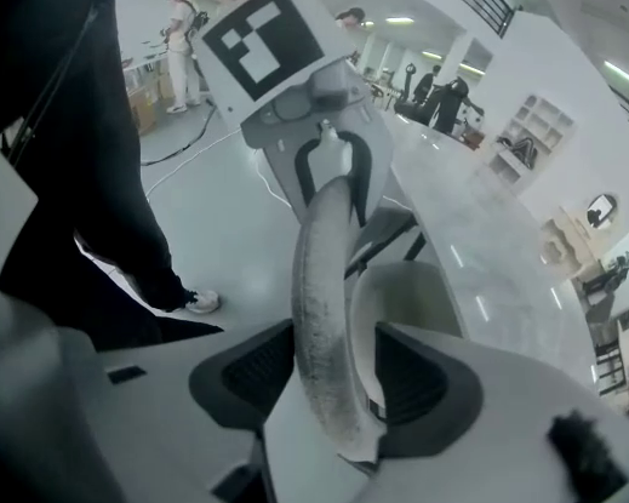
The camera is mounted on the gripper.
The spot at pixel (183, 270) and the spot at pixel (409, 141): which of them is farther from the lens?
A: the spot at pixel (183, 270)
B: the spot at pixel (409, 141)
A
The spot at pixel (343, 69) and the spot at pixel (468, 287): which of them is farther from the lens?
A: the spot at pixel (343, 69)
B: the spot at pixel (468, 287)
B
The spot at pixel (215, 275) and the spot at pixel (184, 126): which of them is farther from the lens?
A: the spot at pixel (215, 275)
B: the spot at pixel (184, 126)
B
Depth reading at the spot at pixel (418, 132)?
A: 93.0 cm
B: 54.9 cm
B
